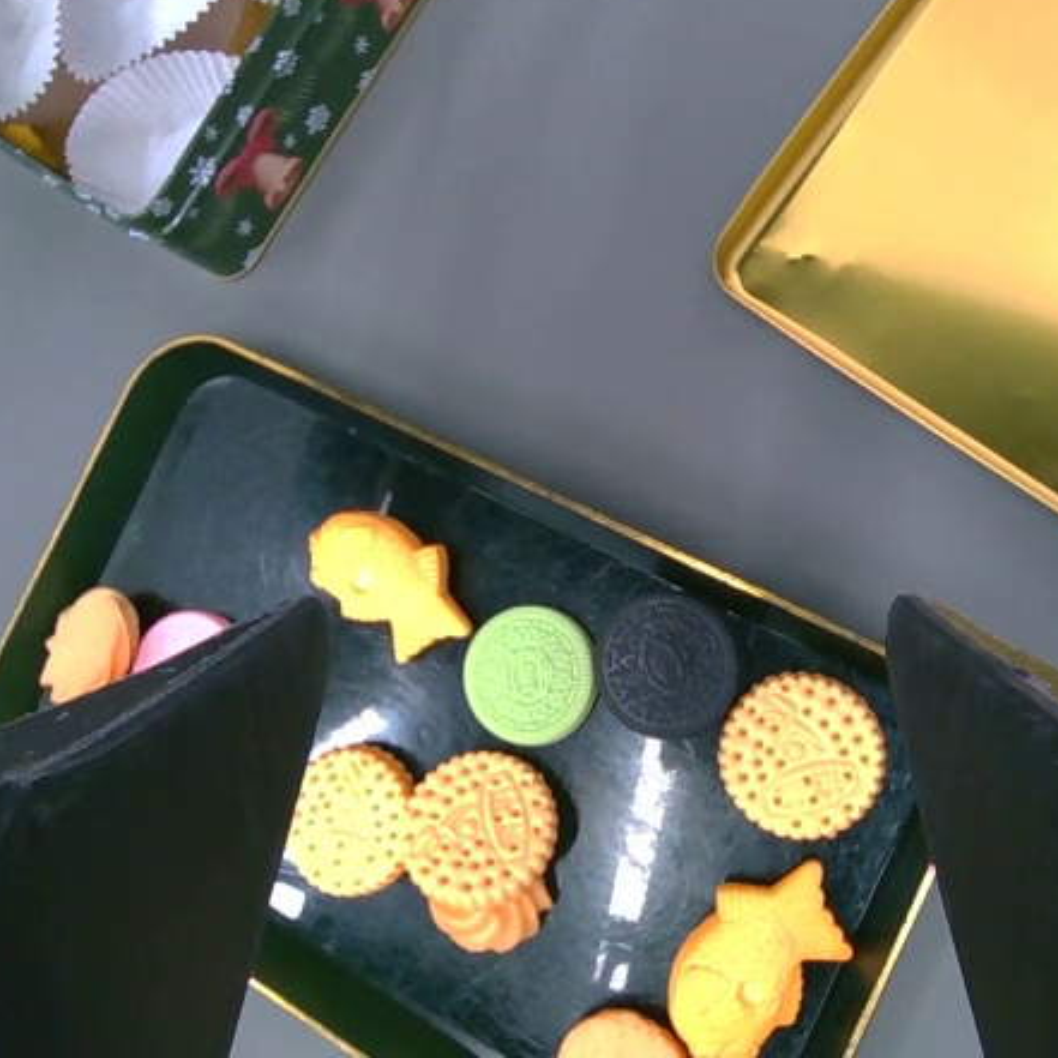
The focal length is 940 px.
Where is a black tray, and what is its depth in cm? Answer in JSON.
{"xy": [226, 457], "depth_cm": 35.0}
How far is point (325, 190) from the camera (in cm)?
36.2
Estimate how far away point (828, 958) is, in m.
0.27
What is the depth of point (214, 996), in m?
0.11
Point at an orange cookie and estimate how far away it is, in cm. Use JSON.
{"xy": [802, 744], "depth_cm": 27.8}
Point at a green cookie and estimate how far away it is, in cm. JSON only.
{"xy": [529, 684], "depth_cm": 30.2}
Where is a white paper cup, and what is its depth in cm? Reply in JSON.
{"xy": [135, 128], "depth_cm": 34.7}
